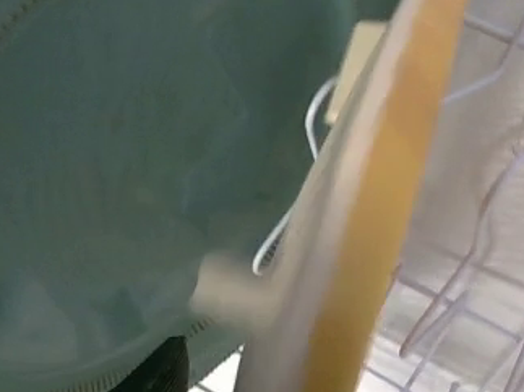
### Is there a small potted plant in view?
No, there is no potted plant in view.

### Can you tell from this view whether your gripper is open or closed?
No, too little of the gripper can be made out to tell whether it is open or closed.

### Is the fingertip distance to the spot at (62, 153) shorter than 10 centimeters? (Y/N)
Y

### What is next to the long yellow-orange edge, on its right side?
A pale surface with a grid of lines is to the right of the yellow-orange edge.

